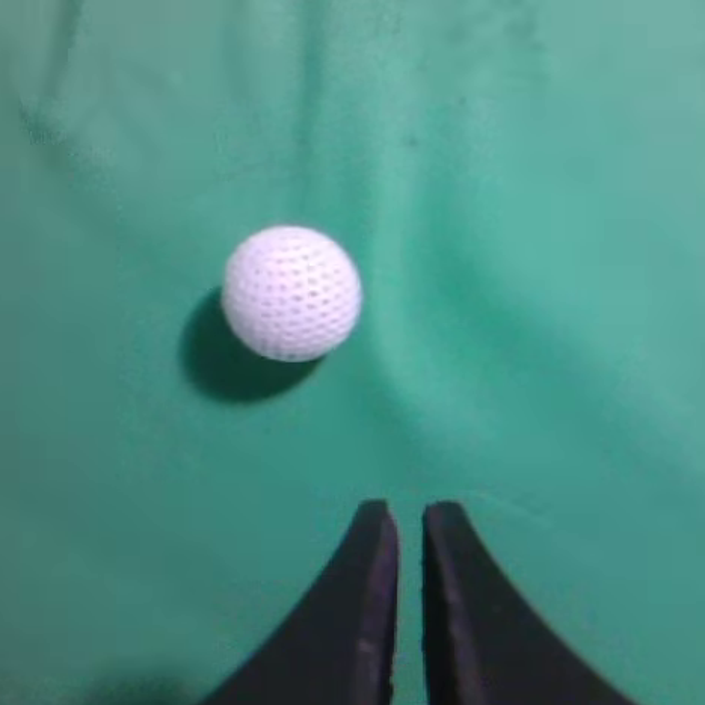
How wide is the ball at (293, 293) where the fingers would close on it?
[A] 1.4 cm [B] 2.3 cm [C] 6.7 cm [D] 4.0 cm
[D] 4.0 cm
